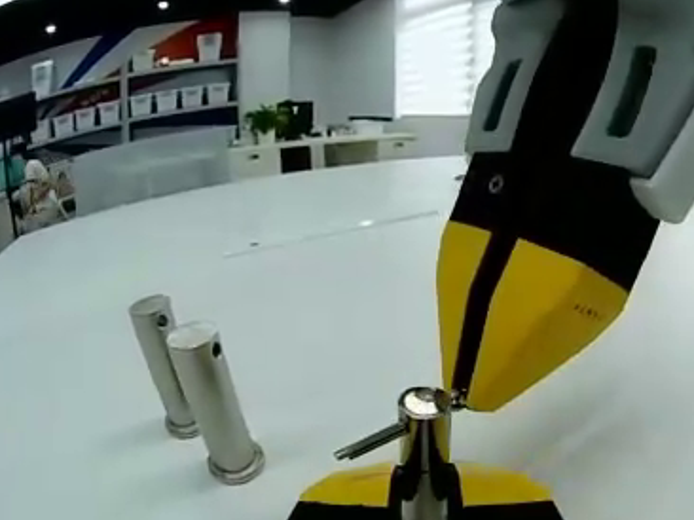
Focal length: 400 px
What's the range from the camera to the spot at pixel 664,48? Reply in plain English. The depth is 2.3 inches.
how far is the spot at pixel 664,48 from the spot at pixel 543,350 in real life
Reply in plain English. ~3.0 inches
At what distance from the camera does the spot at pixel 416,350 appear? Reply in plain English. It's about 8.8 inches away.
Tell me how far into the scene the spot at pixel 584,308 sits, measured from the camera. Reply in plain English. About 2.9 inches.
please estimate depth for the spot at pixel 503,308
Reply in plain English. 3.4 inches.
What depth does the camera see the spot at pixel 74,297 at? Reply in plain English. Maybe 13.6 inches.
